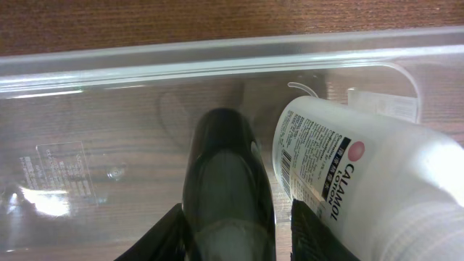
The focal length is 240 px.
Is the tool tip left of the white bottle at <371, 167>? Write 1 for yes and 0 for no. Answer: 1
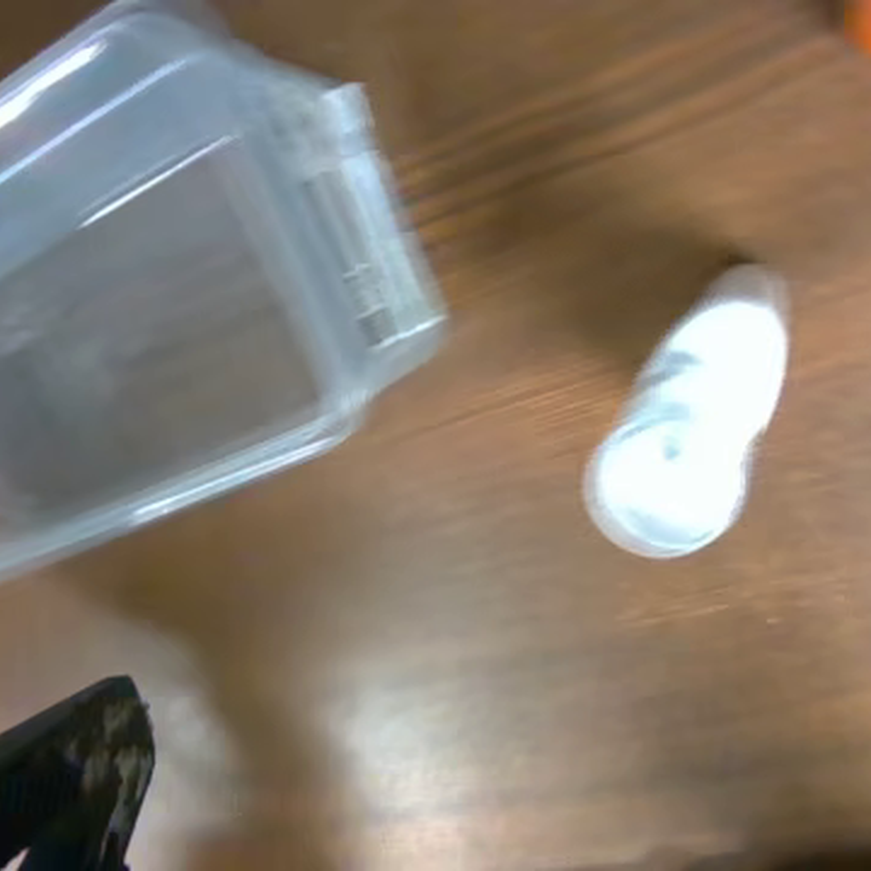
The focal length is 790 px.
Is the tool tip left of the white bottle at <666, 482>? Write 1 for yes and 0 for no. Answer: 1
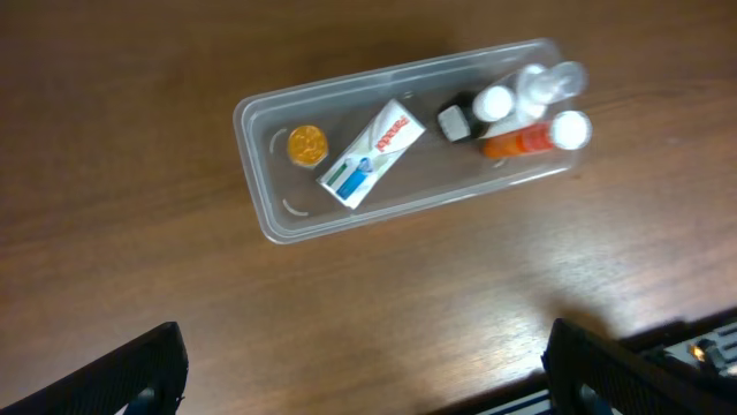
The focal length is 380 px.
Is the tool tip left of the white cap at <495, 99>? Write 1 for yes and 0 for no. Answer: 1
